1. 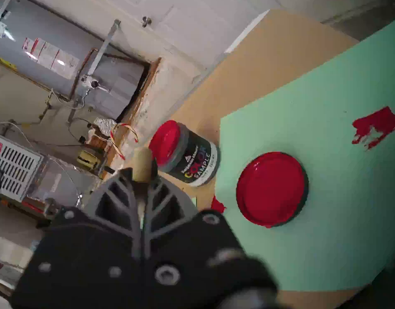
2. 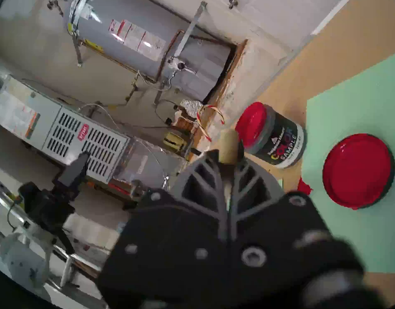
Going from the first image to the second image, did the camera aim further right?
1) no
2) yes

1)

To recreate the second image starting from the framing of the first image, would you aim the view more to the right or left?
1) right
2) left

2)

